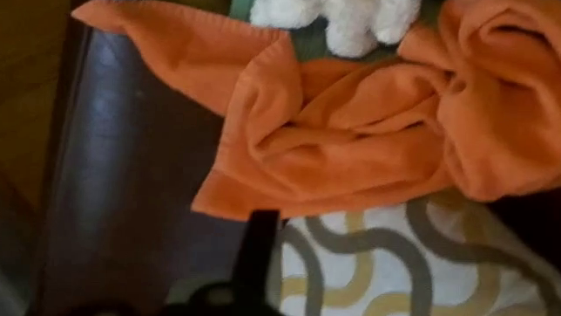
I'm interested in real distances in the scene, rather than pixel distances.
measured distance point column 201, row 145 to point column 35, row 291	29.7 centimeters.
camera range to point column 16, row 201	125.9 centimeters.
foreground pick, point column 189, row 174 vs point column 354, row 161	Point column 354, row 161.
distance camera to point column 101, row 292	82.9 centimeters.
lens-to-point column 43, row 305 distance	83.2 centimeters.
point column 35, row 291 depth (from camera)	83.3 centimeters.
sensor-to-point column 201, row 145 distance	75.0 centimeters.
